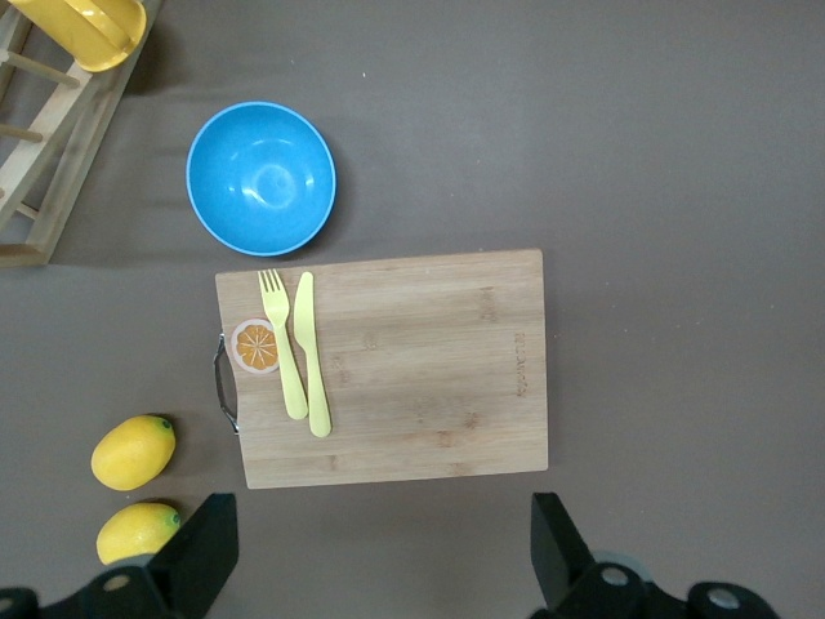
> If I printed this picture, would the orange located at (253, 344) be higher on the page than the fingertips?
Yes.
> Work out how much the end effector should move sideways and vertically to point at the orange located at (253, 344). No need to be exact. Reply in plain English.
In the wrist camera view, aligning the jaws with the orange located at (253, 344) takes a move of 0.16 metres to the left and 0.00 metres up.
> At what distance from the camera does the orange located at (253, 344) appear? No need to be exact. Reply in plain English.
The distance from the camera to the orange located at (253, 344) is 0.51 metres.
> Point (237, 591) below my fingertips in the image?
Yes.
